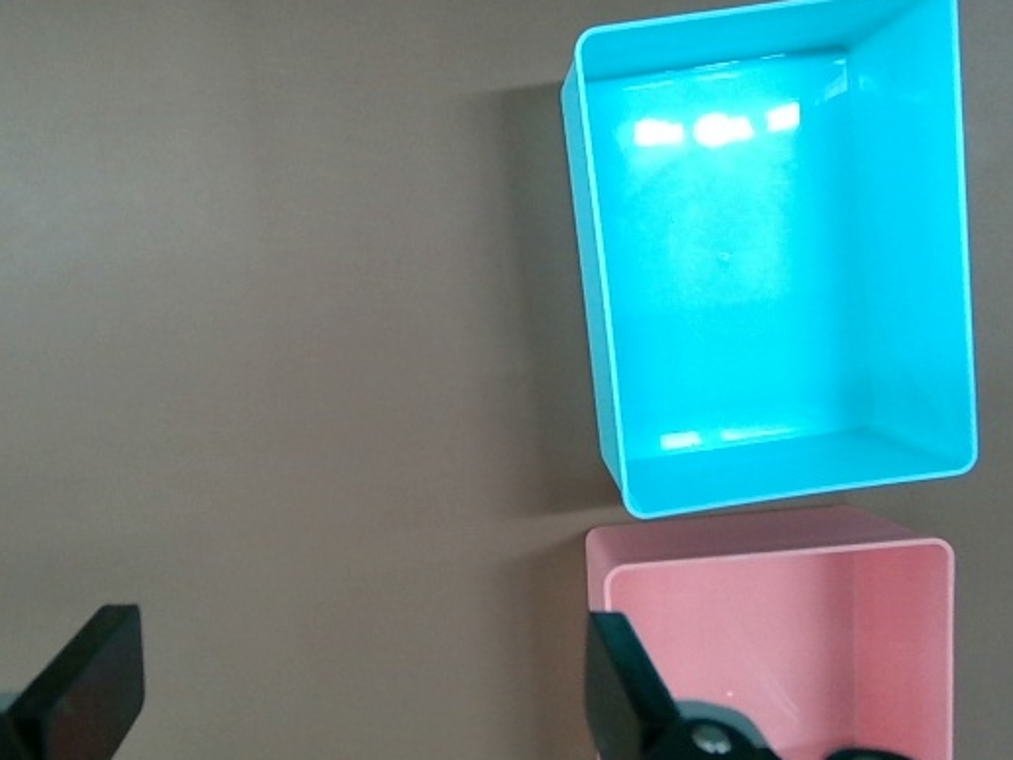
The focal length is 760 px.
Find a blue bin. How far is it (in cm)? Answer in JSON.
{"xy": [765, 153], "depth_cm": 58.2}
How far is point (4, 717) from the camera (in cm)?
11.1
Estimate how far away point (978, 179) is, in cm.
58.1
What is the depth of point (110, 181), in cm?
57.7
